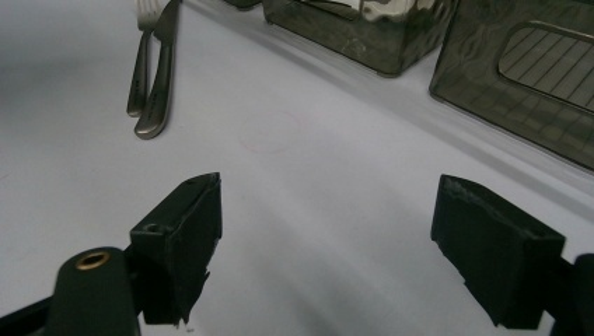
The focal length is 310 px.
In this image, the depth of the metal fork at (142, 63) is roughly 248mm.
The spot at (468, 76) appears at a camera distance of 179mm.
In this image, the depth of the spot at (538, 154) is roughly 170mm.
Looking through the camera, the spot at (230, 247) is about 145mm away.
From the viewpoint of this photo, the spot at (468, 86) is 183mm away.
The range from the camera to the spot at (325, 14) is 229mm.
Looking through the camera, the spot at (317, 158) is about 177mm away.
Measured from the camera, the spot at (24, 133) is 209mm away.
